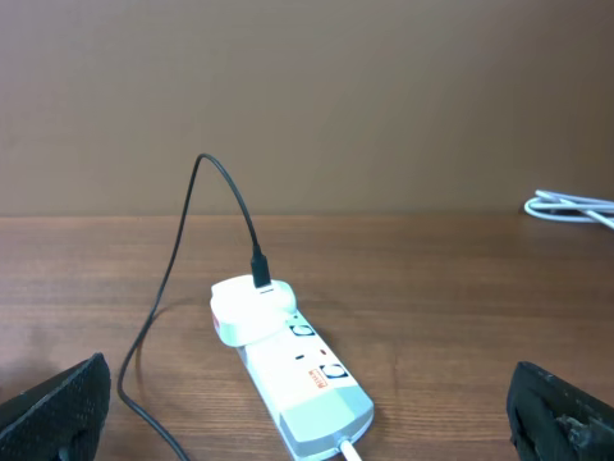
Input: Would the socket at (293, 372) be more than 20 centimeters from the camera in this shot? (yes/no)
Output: yes
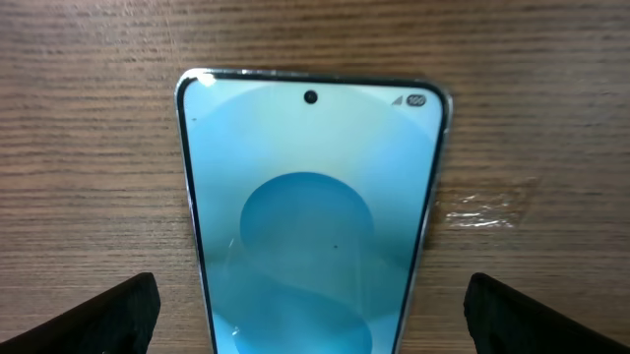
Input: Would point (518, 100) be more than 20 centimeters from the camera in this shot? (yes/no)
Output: no
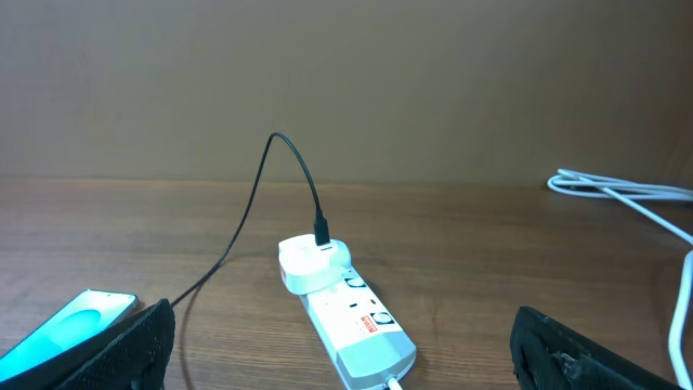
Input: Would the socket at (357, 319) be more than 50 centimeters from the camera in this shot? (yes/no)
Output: no
